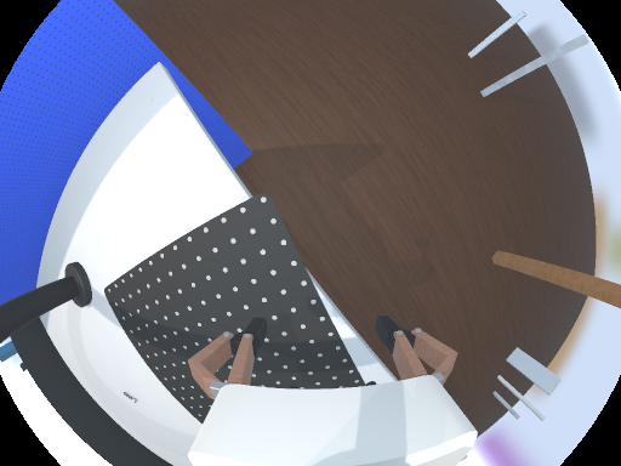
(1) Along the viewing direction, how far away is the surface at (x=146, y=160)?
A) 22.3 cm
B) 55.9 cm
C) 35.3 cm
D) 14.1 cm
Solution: A
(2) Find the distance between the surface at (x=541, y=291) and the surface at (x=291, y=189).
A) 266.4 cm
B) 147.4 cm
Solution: A
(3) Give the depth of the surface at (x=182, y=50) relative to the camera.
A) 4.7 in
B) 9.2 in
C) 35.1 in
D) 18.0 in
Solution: C
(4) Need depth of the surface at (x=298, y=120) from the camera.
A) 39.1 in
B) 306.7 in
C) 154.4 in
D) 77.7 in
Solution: A
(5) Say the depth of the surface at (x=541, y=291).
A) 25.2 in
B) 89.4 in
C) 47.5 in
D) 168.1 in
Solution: C
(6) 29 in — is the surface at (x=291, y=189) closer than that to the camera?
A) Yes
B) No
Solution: B
